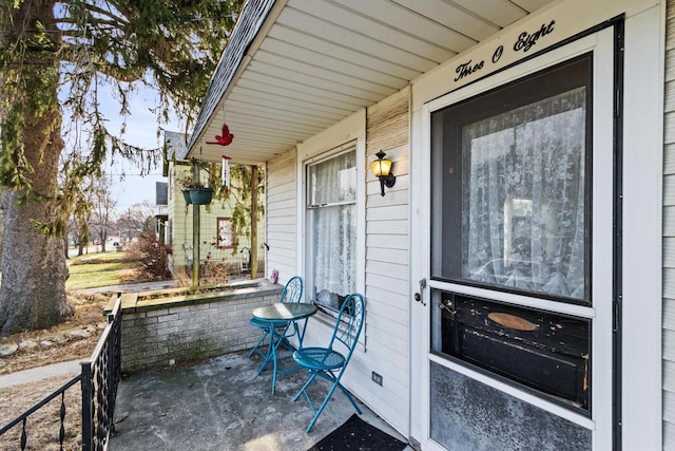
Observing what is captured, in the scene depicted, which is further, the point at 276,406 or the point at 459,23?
the point at 276,406

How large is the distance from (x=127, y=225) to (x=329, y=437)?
22775 mm

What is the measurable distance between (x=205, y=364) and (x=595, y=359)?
3618 millimetres

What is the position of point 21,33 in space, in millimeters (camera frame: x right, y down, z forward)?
(-3484, -2117, 3643)

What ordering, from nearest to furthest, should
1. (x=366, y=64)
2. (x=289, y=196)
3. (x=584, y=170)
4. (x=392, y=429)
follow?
(x=584, y=170), (x=366, y=64), (x=392, y=429), (x=289, y=196)

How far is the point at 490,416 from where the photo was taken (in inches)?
72.4

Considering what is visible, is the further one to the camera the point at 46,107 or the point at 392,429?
the point at 46,107

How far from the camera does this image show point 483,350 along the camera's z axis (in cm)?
193

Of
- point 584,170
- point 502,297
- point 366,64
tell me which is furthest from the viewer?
point 366,64

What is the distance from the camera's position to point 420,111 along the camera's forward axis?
91.4 inches

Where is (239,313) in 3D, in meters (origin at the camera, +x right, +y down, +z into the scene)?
(-1.24, 1.11, 4.20)

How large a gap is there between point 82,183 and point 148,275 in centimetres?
626

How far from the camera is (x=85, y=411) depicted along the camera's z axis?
5.63 ft

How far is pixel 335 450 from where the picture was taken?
2.28m

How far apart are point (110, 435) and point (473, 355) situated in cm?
264

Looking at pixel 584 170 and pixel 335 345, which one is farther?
pixel 335 345

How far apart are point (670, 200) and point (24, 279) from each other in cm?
752

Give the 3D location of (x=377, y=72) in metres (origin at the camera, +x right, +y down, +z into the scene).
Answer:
(0.27, -1.03, 2.22)

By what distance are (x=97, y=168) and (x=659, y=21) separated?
530 cm

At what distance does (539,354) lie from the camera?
1.66 m

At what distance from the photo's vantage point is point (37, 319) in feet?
17.4

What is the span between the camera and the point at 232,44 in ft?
7.34

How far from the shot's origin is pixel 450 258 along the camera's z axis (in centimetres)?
211
